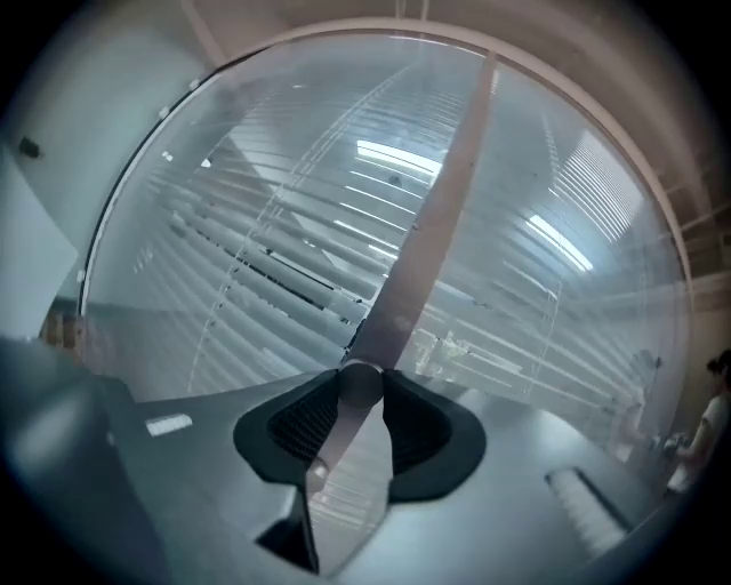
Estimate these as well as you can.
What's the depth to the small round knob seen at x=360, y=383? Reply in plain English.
Depth: 10.0 cm.
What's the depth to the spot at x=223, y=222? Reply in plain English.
Depth: 18.2 cm.
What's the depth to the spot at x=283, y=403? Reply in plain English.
Depth: 5.7 cm.
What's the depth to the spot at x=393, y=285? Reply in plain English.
Depth: 11.4 cm.
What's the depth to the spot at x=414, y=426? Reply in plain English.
Depth: 6.7 cm.
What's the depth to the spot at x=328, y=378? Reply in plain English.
Depth: 9.0 cm.
